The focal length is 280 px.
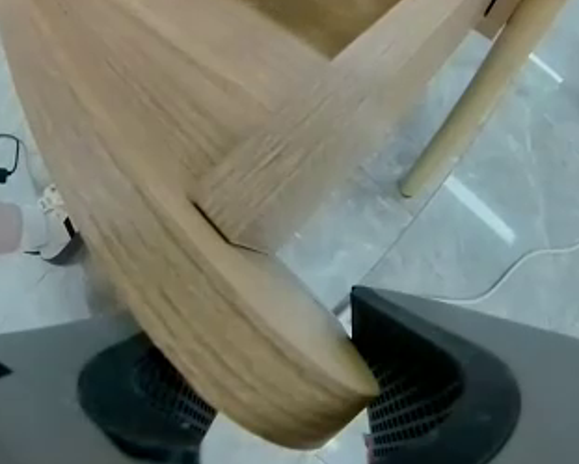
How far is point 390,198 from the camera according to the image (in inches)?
18.48

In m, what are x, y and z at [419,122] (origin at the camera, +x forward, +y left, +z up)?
(0.479, -0.255, 0.201)

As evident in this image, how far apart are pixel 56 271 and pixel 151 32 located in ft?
1.869

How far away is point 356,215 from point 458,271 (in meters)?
0.204

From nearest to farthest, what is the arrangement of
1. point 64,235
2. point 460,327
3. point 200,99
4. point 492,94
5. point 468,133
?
point 460,327
point 200,99
point 492,94
point 468,133
point 64,235

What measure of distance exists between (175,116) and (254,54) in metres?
0.055

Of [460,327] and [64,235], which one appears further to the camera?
[64,235]

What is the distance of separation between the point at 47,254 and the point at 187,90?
0.487 meters

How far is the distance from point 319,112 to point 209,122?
69mm

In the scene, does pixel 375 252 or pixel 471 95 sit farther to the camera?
pixel 375 252

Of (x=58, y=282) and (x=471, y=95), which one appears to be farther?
(x=58, y=282)

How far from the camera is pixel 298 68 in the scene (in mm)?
130

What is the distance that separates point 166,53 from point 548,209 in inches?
26.49

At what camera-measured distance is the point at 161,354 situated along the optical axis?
8.0 cm

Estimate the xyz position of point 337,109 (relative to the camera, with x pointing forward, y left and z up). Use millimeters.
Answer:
(85, -16, 40)

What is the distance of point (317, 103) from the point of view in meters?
0.086

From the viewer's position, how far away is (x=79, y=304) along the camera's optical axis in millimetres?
486

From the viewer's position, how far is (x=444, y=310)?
0.089 m

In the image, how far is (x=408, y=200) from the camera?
0.467 m

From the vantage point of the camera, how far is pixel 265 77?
0.427ft

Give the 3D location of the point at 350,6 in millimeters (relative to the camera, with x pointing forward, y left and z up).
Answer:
(131, -38, 135)

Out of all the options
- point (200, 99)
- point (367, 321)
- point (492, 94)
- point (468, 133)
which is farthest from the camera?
point (468, 133)

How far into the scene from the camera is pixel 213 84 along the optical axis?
0.427 ft
